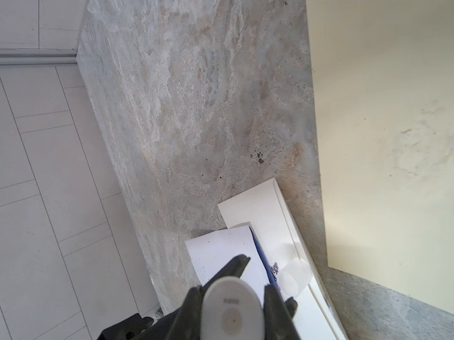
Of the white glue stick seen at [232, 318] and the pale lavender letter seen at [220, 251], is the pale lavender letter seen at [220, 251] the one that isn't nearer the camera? yes
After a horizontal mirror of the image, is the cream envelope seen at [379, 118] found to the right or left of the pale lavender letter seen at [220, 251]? left
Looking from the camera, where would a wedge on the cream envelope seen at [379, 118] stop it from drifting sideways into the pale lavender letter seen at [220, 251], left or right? left
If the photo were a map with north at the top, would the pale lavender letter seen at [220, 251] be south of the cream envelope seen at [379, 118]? yes
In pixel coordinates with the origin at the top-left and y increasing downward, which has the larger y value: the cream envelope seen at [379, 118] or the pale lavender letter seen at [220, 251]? the pale lavender letter
